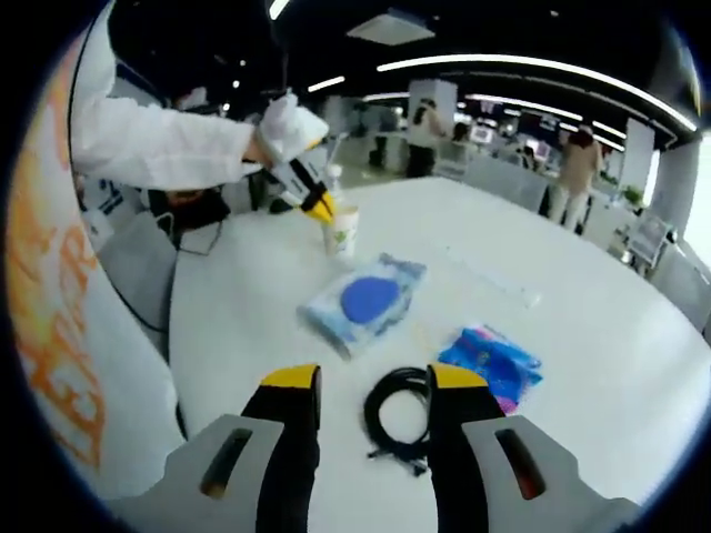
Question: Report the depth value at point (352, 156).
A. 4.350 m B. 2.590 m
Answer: A

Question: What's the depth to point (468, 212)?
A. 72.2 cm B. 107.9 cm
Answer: A

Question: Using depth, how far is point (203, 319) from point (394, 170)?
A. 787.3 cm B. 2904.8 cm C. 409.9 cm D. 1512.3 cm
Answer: C

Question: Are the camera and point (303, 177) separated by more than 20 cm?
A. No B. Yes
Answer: B

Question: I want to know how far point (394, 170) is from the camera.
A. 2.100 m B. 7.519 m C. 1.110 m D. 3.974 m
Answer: D

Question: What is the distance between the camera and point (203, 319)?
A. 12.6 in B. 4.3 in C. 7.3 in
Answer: A

